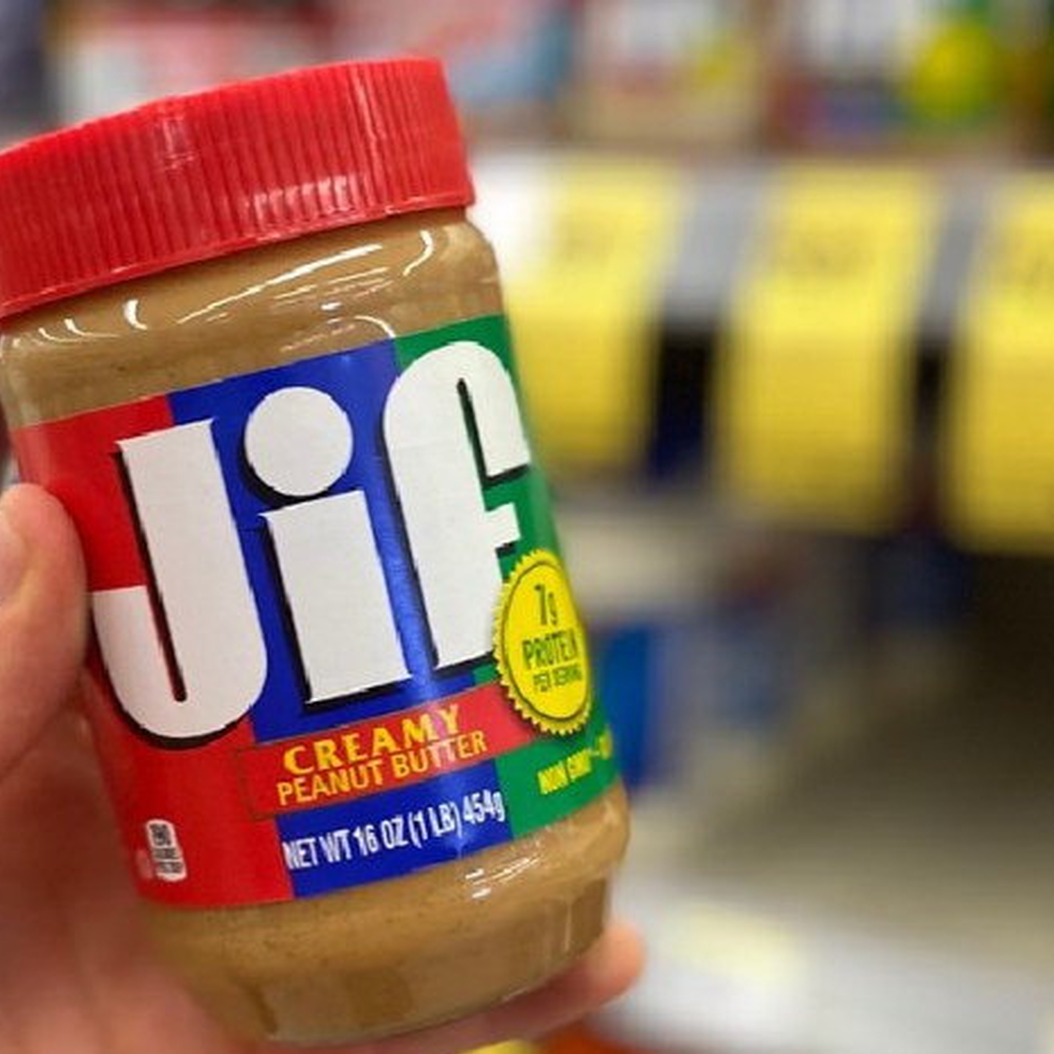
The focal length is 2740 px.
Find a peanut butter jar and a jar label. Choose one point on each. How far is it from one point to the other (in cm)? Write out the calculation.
Peanut butter jar: pixel (306, 548), depth ~ 37.0 cm
Jar label: pixel (326, 620), depth ~ 37.0 cm
Difference across the image ~ 1.0 cm
Depth difference = 37.0 - 37.0 = 0.0 cm
Distance = sqrt(difference across the image**2 + depth difference**2) = sqrt(1.0**2 + 0.0**2) = 1.0 cm
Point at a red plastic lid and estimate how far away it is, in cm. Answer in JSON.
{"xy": [206, 179], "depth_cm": 37.3}
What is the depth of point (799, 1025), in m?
0.526
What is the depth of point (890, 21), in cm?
52.3
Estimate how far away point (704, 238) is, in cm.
50.5
